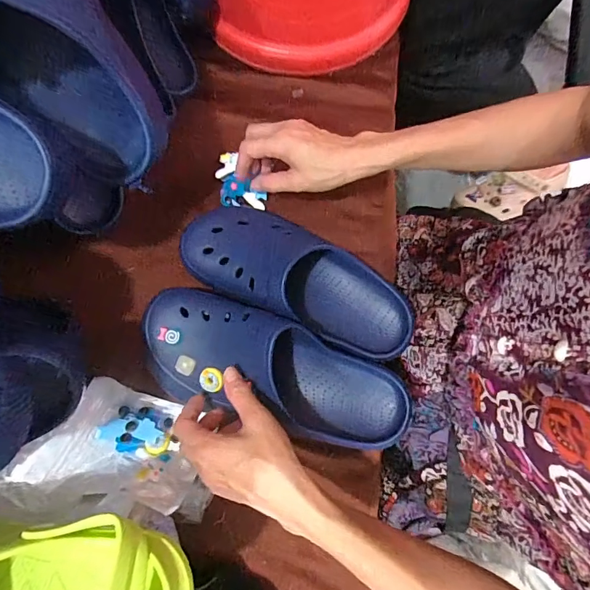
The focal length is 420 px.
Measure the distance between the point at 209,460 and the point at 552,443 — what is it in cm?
23.8

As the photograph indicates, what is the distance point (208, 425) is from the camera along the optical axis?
397mm

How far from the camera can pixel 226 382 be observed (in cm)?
37.3

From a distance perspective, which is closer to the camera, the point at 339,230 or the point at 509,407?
the point at 509,407

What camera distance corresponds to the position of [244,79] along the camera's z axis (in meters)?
0.542

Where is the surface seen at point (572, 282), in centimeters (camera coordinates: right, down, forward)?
(16.3, -0.7, 24.7)

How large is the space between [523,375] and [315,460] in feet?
0.812

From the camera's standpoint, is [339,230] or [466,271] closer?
[466,271]

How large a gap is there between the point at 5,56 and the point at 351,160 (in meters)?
0.302

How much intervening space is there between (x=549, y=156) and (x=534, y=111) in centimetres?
4.7

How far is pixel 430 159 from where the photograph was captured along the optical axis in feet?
1.392

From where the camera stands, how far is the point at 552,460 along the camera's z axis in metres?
0.226

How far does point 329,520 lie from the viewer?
11.98 inches

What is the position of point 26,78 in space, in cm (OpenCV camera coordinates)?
(-22.1, -17.8, 34.6)

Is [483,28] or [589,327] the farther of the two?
[483,28]

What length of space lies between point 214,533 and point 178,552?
16.9cm

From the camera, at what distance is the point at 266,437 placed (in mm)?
327

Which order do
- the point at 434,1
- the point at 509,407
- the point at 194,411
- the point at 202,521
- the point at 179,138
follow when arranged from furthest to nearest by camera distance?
the point at 434,1 → the point at 179,138 → the point at 202,521 → the point at 194,411 → the point at 509,407

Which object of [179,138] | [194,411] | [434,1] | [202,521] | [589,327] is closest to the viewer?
[589,327]

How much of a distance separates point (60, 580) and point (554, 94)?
0.567 m

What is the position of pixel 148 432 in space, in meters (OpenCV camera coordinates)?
(-0.148, 0.138, 0.424)

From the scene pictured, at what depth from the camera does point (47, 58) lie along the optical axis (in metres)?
0.344

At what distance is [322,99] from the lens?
1.783 ft
